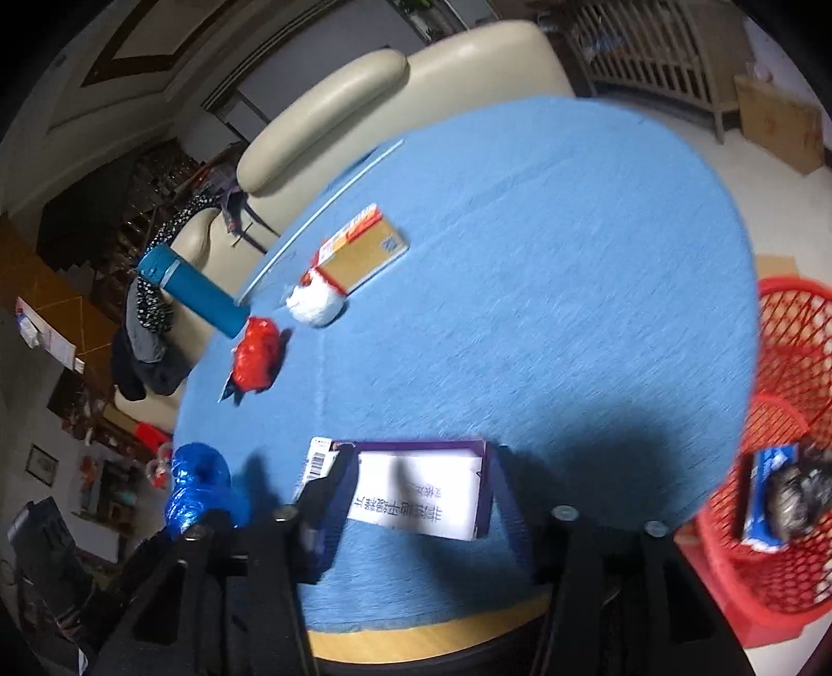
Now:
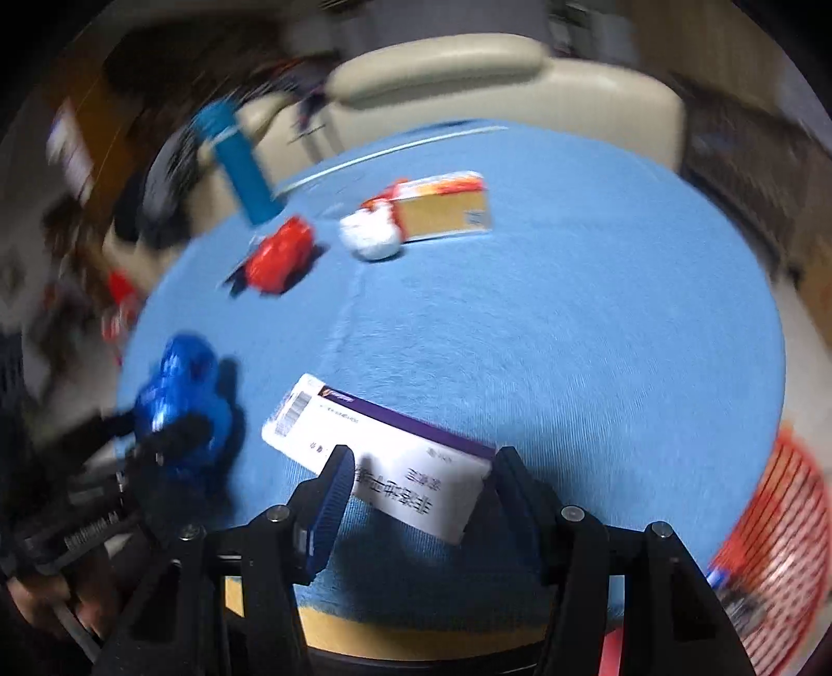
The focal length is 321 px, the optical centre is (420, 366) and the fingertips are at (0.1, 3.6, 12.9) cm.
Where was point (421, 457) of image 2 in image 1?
[416, 471]
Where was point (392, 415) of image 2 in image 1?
[380, 444]
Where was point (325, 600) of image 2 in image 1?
[375, 618]
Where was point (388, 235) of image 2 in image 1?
[325, 299]
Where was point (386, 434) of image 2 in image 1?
[384, 461]
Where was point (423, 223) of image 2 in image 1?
[351, 272]
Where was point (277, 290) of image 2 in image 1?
[266, 384]
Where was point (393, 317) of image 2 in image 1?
[356, 364]
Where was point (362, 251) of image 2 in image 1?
[314, 321]
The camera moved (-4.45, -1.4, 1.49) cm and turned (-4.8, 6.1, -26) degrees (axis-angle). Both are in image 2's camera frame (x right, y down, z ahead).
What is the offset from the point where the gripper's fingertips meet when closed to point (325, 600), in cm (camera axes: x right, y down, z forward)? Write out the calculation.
In image 1: (375, 618)
Lens distortion: too large to triangulate
Estimated depth: about 11.5 cm
Right of the camera: about -4.4 cm
Down from the camera: about 10.8 cm
From the fingertips = (right, down, depth) - fingertips = (-4.4, 10.8, 11.5) - (0.1, 3.6, 12.9) = (-4.5, 7.2, -1.4) cm
Between the fingers? no
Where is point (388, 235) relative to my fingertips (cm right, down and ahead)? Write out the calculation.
In image 1: (325, 299)
Lens distortion: small
Without the rotation = (325, 299) rotated by (4.8, -6.1, 26) degrees = (333, 223)
Disparity in x = 333 - 388 = -55 px
Pixels from centre = 333 - 420 = -87 px
Depth = (focal length * move right - pixels from centre * move ahead) / disparity = (321 * (-4.45) - (-87) * 1.49) / (-55) = (-1428.45 - (-129.63)) / (-55) = -1298.82 / (-55) = 23.6 cm
Right of the camera: about -2.5 cm
Down from the camera: about -10.3 cm
From the fingertips = (right, down, depth) - fingertips = (-2.5, -10.3, 23.6) - (0.1, 3.6, 12.9) = (-2.6, -13.9, 10.7) cm
Between the fingers? no
